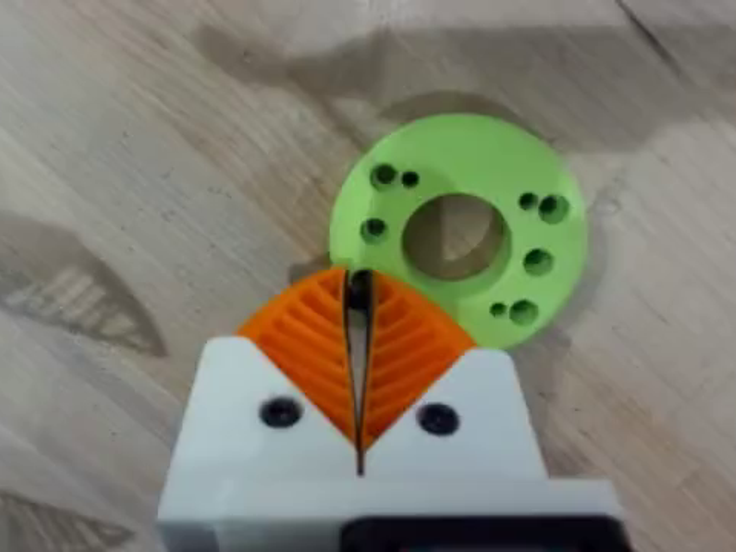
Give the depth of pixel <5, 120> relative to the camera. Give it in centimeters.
22.2 cm.
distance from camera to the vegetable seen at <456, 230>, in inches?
8.8 in.
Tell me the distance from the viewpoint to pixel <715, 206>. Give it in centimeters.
21.9 cm.
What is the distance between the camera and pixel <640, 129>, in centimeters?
21.1 cm.
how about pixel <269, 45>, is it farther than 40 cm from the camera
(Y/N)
N.
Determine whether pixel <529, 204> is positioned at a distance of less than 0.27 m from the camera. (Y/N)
Y.
